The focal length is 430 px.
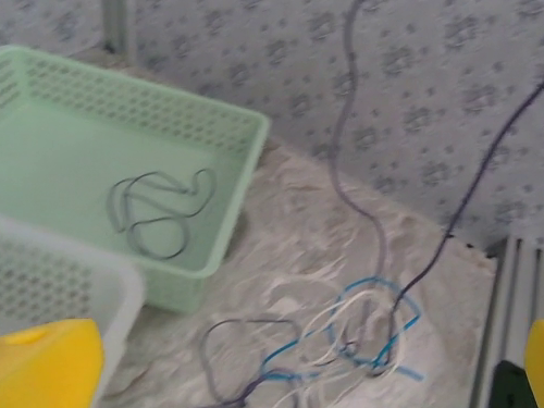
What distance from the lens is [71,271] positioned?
34.0cm

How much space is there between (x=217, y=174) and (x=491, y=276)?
1.232 ft

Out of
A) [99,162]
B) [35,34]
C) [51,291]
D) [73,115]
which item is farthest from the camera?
[35,34]

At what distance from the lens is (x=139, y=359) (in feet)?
1.27

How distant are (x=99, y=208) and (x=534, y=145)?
0.53m

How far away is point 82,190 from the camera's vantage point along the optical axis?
0.50 m

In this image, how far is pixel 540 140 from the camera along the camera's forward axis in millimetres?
503

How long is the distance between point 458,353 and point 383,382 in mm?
99

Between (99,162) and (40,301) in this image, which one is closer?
(40,301)

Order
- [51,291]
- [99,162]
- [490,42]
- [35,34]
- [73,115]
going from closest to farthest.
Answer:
[51,291] < [490,42] < [99,162] < [73,115] < [35,34]

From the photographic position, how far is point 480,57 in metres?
0.49

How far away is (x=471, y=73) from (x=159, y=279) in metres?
0.43

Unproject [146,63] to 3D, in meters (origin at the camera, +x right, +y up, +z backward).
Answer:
(-0.227, 0.255, -0.782)

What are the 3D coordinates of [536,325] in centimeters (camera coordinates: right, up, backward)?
(5.6, -2.6, -8.7)

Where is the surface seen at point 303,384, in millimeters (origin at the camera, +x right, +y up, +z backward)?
(29, -165, -396)

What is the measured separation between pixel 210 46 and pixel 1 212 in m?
0.39

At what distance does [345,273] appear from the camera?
19.37 inches

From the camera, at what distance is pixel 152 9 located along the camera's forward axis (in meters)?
0.70

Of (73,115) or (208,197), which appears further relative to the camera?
(73,115)

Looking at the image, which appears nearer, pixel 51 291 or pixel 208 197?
pixel 51 291

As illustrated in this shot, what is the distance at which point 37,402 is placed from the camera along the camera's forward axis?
0.08 metres

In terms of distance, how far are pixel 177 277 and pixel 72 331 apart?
0.919 ft

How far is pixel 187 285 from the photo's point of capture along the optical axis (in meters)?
0.38
